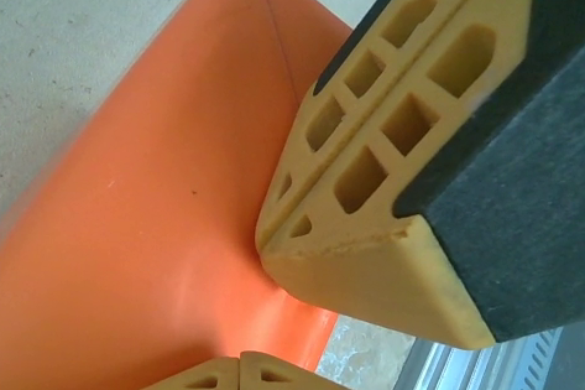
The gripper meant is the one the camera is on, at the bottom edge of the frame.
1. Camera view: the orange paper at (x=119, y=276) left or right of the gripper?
left
